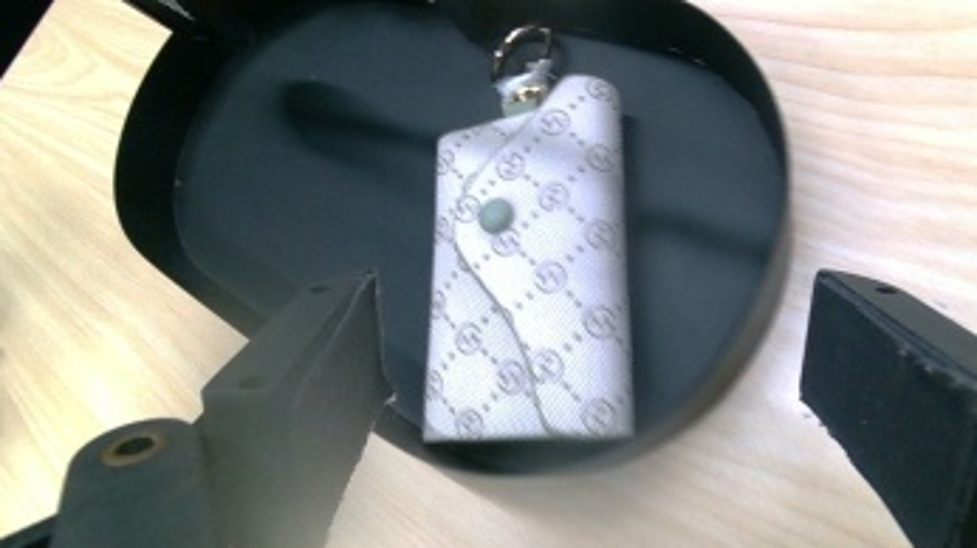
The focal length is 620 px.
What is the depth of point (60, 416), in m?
0.279
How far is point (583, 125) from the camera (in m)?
0.180
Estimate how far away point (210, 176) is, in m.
0.291
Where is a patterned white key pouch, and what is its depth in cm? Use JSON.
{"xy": [535, 261], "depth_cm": 16.9}
